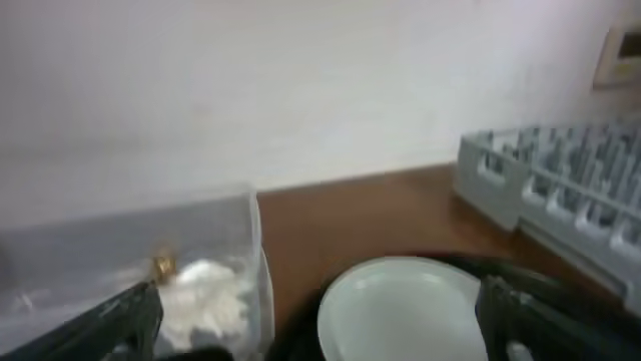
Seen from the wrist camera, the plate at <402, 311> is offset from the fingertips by 9 cm to the right.
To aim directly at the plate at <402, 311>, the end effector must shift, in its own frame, down.
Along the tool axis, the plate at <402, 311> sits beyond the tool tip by 18 cm.
